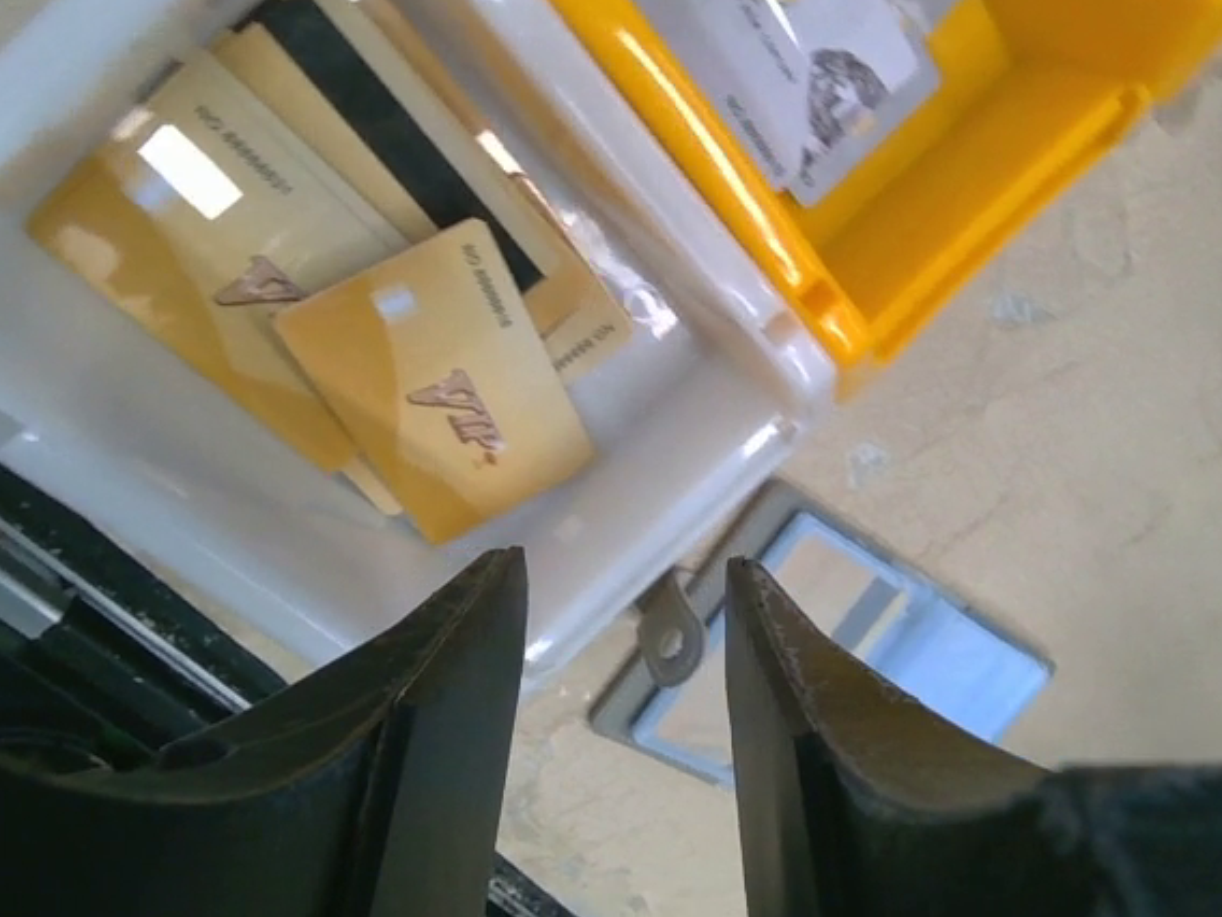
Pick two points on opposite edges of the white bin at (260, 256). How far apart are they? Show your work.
Physical size ≈ 17.2 cm
Opposite edges: (34, 19), (605, 619)
Apparent size = √((605 - 34)² + (619 - 19)²) = 828 px
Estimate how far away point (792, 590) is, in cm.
30.9
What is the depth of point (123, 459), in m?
0.17
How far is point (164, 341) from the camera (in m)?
0.21
